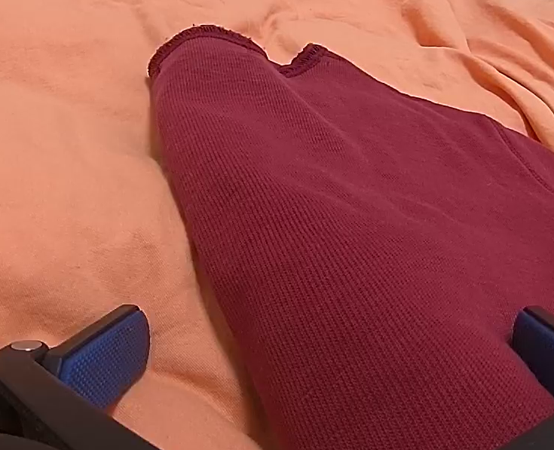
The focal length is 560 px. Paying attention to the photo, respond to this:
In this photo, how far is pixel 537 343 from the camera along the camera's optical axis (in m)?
0.12

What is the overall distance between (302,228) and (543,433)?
0.10 metres

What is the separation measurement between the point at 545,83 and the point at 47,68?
1.333 ft

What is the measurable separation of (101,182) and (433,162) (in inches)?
5.42

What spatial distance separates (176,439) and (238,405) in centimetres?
2.1

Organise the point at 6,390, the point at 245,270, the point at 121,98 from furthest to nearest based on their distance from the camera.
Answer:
1. the point at 121,98
2. the point at 245,270
3. the point at 6,390

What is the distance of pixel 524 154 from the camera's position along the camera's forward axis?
0.28 metres

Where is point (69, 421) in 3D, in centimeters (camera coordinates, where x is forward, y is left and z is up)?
(7.6, 3.1, -2.9)

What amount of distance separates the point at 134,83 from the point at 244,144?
90mm

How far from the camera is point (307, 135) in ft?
0.69

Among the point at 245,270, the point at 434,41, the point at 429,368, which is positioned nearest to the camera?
the point at 429,368

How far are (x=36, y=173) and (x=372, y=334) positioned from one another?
0.12 m

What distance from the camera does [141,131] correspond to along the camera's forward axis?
8.94 inches

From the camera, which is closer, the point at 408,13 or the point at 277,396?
the point at 277,396

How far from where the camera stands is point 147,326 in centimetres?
14.0

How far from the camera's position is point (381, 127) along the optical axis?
250 mm

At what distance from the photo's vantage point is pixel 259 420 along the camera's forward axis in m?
0.14

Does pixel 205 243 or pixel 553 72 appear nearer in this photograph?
pixel 205 243

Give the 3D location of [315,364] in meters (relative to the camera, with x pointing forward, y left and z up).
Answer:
(0.132, -0.009, -0.033)

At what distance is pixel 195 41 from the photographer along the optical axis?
0.24m

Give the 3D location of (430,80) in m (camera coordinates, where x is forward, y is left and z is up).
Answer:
(0.388, -0.110, 0.104)

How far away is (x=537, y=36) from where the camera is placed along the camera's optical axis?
0.52 meters

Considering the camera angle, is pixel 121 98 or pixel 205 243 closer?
pixel 205 243
